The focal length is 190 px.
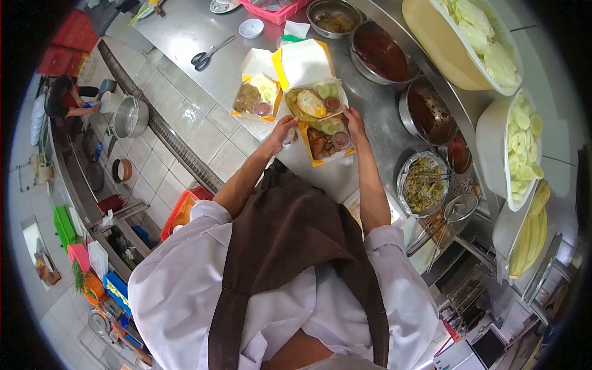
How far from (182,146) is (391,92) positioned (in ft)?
5.576

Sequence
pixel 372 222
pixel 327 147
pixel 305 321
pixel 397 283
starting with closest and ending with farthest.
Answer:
pixel 305 321 < pixel 397 283 < pixel 372 222 < pixel 327 147

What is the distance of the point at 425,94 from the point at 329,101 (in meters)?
0.441

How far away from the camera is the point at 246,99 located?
0.584m

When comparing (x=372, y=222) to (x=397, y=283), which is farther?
(x=372, y=222)

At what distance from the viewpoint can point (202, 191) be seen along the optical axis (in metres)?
1.517

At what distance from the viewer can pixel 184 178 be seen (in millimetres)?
1510

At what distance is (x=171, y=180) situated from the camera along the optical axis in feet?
4.898

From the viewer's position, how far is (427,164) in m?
0.619

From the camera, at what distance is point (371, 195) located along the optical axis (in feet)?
1.547

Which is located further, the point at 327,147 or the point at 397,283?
the point at 327,147

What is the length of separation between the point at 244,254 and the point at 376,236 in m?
0.294

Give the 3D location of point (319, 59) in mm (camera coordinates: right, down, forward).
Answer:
(60, -405, 474)

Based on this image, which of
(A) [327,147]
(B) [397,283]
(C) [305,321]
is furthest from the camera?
(A) [327,147]

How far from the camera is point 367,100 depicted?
24.31 inches

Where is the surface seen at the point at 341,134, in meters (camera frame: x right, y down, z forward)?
(0.138, -0.196, 0.616)

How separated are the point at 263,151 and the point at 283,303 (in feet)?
1.388

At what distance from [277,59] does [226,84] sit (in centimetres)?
25.2

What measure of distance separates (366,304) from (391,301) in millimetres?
39

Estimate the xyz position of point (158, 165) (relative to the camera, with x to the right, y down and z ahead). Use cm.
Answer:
(-136.9, -25.9, 144.6)

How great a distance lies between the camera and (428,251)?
2.463 feet

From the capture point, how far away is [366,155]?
0.506 m
